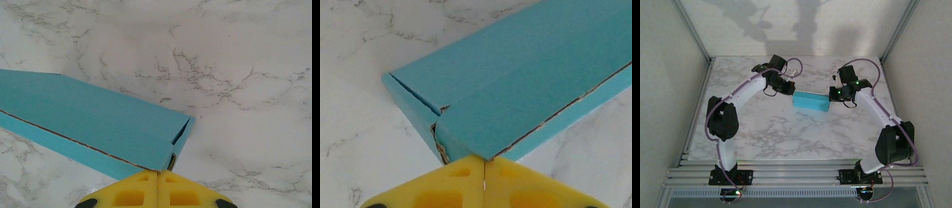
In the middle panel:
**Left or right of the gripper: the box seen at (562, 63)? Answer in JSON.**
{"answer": "right"}

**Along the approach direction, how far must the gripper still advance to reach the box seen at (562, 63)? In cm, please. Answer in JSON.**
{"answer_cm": 4.5}

